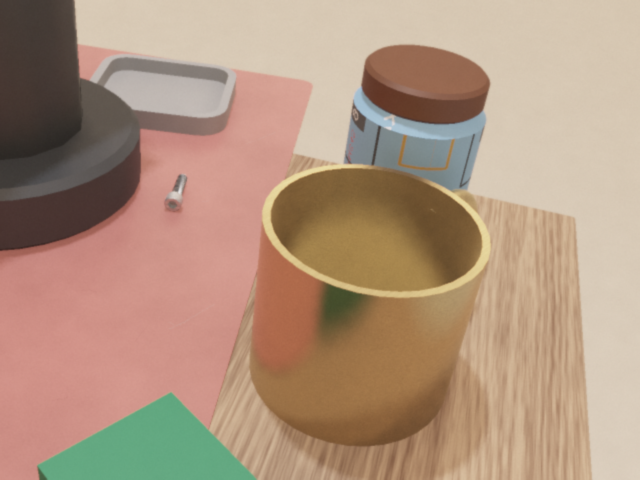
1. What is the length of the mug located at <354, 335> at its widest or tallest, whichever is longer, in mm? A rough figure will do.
115mm.
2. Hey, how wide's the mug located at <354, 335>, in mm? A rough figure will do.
81mm.
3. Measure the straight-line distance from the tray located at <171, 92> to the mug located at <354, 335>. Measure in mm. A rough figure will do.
309mm.
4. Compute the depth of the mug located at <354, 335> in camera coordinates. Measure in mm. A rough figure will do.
264mm.
